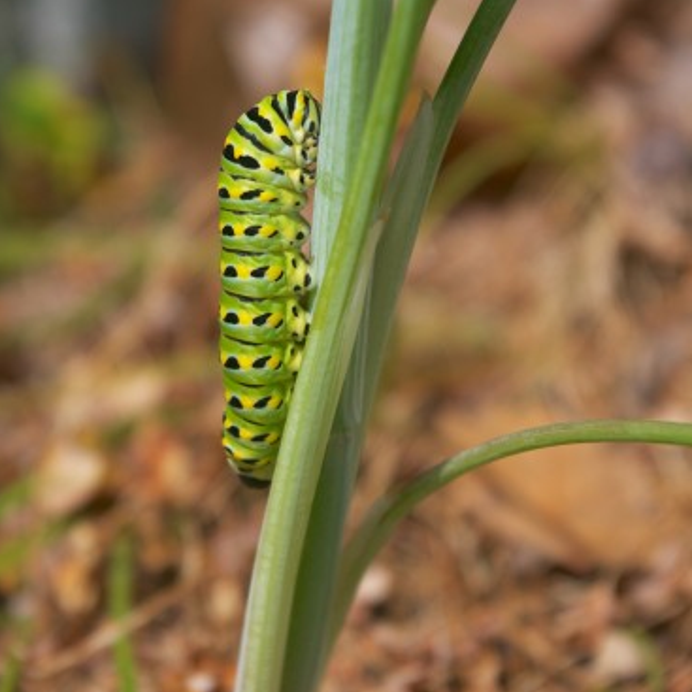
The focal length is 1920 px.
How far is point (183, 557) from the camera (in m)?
0.283
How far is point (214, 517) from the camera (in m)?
0.294
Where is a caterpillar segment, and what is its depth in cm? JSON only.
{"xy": [264, 274], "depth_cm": 19.1}
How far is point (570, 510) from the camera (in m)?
0.286
